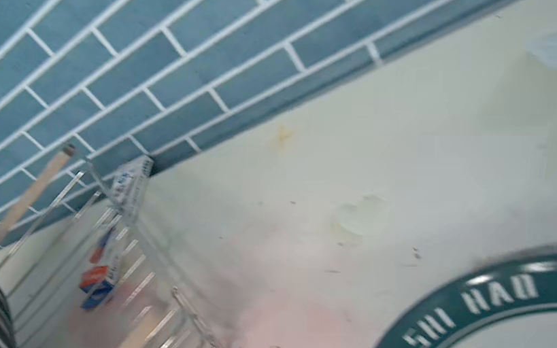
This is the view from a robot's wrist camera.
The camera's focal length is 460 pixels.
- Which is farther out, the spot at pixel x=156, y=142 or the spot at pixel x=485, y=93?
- the spot at pixel x=156, y=142
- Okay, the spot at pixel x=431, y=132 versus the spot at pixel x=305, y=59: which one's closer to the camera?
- the spot at pixel x=431, y=132
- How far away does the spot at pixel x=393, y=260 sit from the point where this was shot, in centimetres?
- 34.2cm
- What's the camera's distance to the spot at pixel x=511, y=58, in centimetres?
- 41.0cm
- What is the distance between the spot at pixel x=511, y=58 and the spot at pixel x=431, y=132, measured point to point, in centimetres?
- 7.0cm
